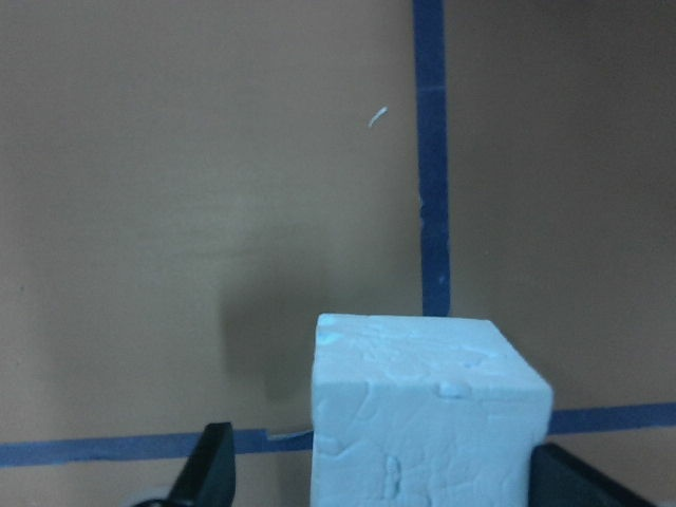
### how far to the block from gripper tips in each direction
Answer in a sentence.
Relative to the gripper's fingertips, the block is positioned 10 mm right, 23 mm up and 38 mm back.

